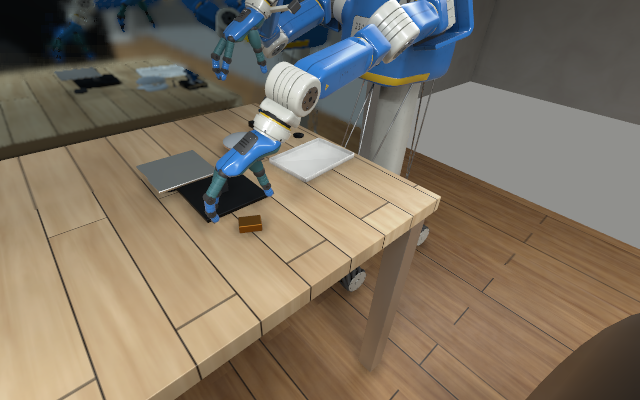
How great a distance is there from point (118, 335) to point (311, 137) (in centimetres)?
72.7

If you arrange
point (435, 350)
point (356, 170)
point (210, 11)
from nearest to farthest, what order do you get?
1. point (356, 170)
2. point (210, 11)
3. point (435, 350)

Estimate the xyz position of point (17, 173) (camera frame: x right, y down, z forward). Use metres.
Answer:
(-0.719, -0.063, 0.765)

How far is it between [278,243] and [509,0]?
15.501 feet

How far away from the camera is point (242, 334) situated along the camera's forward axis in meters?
0.463

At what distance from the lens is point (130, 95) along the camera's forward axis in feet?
3.220

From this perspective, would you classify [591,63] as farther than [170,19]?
Yes

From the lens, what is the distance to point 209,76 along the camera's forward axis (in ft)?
3.674

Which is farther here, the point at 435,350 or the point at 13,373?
the point at 435,350

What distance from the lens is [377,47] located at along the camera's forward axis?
2.113 feet

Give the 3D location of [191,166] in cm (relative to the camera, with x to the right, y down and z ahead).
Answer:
(-28.5, -7.4, 71.4)

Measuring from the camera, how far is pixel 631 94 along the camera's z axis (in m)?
3.394

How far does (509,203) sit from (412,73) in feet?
4.728

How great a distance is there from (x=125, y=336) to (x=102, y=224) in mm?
281

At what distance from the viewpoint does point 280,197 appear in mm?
740

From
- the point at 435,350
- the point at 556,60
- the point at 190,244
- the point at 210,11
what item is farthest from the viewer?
the point at 556,60

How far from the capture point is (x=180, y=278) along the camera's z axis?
1.762 feet

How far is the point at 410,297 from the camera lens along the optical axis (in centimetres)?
145.0

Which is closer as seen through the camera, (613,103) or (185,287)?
(185,287)

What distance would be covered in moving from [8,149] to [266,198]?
0.719 m

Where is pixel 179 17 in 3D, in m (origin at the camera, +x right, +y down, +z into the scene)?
(-0.426, -0.553, 0.975)

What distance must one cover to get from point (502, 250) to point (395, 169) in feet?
2.618

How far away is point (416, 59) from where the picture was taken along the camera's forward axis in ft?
3.508
